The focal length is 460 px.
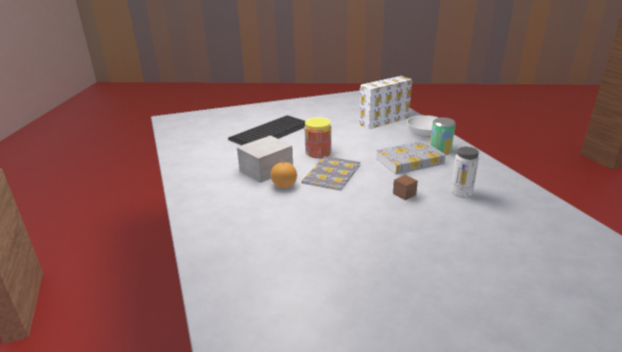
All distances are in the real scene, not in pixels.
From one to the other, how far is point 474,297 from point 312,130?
0.757m

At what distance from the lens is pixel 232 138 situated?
5.371 feet

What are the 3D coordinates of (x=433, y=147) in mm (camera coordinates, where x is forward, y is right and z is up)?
(1487, 403, 94)

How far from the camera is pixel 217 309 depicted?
905mm

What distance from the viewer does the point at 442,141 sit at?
1482 mm

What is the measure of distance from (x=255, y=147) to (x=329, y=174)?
24.0cm

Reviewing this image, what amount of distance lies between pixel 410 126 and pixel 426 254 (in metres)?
0.706

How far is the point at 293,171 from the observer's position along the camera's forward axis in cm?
130.5

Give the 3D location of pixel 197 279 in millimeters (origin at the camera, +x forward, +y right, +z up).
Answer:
(986, -243, -222)

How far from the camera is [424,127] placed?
1.718 m

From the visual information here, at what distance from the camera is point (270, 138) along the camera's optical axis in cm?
145.6

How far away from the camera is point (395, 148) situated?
1486 mm

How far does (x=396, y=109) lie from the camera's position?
1.765m

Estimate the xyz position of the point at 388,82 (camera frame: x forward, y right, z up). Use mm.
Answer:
(1714, 291, 353)

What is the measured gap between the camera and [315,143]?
1.479m

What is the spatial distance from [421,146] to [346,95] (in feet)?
2.275

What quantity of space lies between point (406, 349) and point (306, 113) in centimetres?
124.7
